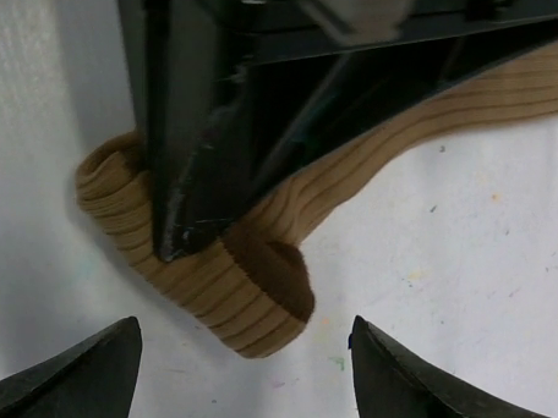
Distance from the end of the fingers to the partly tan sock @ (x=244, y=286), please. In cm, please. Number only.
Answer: 1.4
